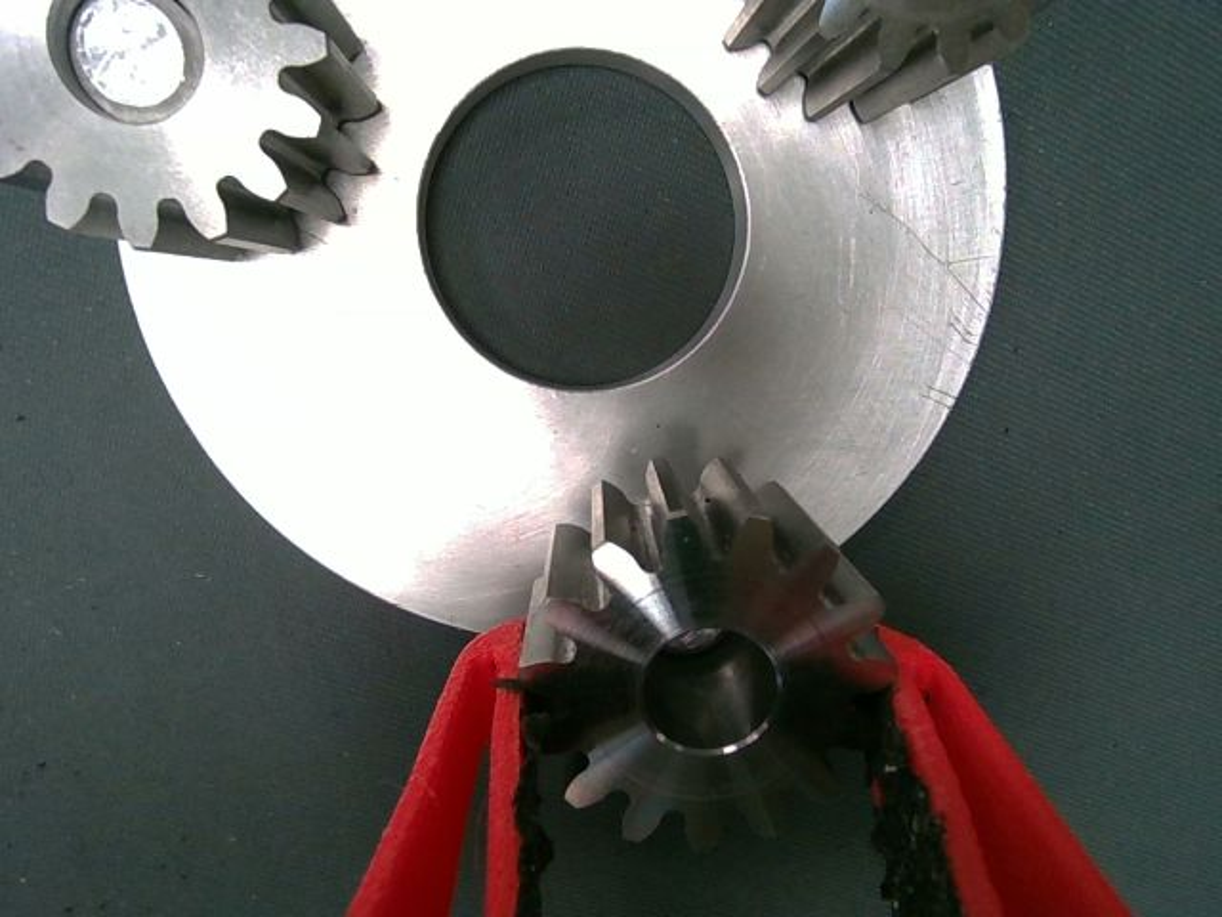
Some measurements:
Rebuilding this photo as paper cutout layers, should the larger gear at (172, 123) be placed in front of the silver disc? yes
Suppose the frame were flipped horizontally; would the silver disc then be leftward of the larger gear at (172, 123)? yes
Which side edge of the image, left or right, would the silver disc reach if pushed sideways along the longest route out? right
Reading the photo as a north-up map, which of the larger gear at (172, 123) or the smaller gear at (701, 654) would you reach first when walking in from its northern edge? the larger gear
If this image were projected onto a see-through screen, is the larger gear at (172, 123) on the right or left for viewers on the projector's side? left
To stretch a string straight from the camera to one object, which needs the shorter string, the larger gear at (172, 123) or the silver disc? the larger gear
